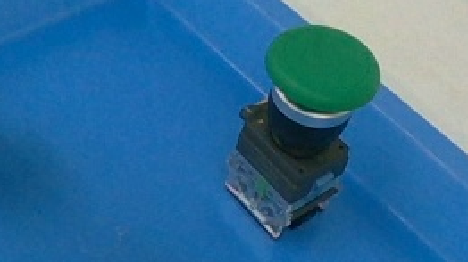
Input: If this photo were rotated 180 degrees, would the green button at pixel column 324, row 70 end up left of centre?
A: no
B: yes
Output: B
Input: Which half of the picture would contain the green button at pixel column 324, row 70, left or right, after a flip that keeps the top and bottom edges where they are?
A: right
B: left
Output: B
